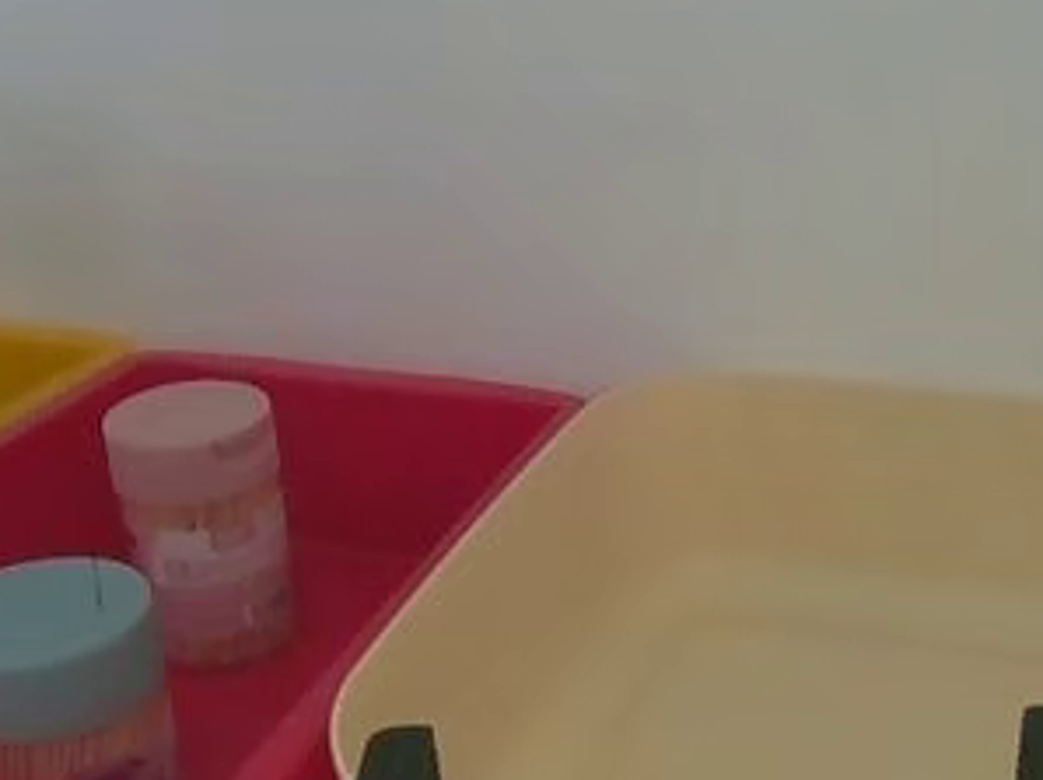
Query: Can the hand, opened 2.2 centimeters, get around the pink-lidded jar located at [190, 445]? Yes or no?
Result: no
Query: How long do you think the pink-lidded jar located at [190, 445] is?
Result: End to end, the pink-lidded jar located at [190, 445] spans about 8.9 centimeters.
